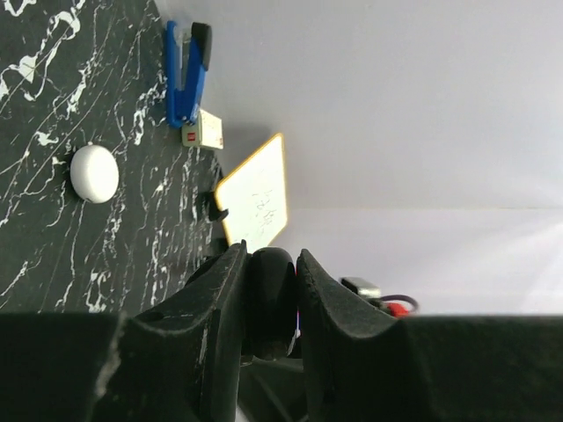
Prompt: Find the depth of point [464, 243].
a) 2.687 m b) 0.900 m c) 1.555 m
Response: b) 0.900 m

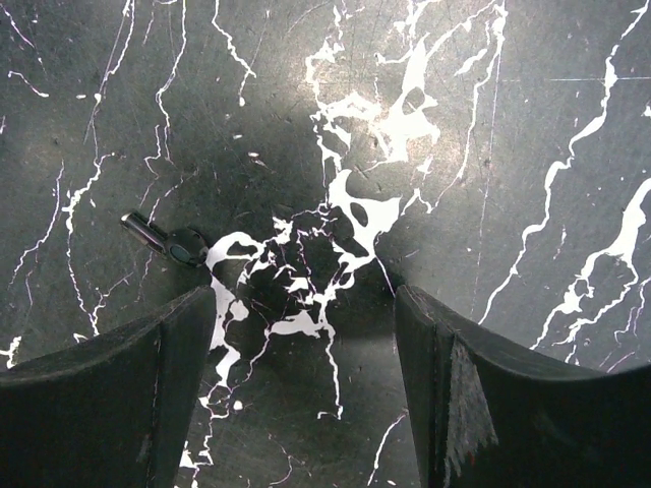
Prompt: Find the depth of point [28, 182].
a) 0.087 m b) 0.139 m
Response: b) 0.139 m

